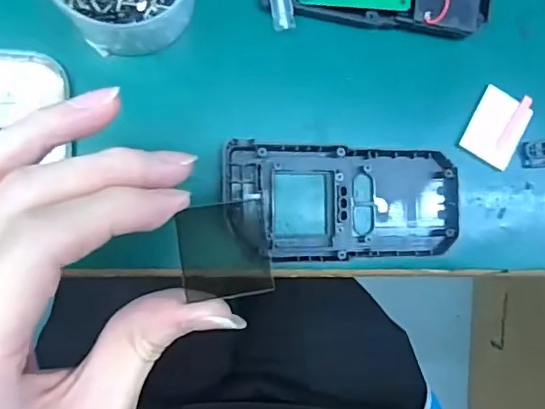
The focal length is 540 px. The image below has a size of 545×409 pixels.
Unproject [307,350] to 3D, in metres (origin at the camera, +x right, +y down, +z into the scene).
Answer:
(0.031, 0.129, 0.481)

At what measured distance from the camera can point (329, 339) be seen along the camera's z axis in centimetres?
48.7

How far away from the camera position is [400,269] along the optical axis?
27.8 centimetres

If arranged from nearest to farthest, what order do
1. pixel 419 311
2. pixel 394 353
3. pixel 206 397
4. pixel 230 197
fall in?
pixel 230 197, pixel 206 397, pixel 394 353, pixel 419 311

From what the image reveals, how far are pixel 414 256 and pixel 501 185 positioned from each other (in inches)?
2.54

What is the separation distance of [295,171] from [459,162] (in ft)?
0.292

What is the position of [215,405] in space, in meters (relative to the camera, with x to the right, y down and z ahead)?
(-0.043, 0.151, 0.410)

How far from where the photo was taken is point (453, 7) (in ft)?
0.890

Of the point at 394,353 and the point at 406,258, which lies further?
the point at 394,353

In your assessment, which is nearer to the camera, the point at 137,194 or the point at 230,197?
the point at 137,194

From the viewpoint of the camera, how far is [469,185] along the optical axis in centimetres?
28.7

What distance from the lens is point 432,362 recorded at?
1.065 m

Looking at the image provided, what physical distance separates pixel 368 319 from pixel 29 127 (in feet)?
1.259

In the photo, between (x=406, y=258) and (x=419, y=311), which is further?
(x=419, y=311)

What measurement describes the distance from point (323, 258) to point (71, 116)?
0.138 m

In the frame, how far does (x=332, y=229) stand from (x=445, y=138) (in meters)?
0.080

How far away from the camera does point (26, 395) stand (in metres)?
0.160

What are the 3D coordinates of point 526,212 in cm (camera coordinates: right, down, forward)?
(13.8, 0.4, 29.3)

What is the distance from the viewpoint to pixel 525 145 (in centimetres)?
29.2

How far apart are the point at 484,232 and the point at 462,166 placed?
37 mm

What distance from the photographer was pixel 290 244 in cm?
26.7

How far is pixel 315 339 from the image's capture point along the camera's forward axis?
485mm

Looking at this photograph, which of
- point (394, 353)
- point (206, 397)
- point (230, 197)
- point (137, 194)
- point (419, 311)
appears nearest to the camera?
point (137, 194)
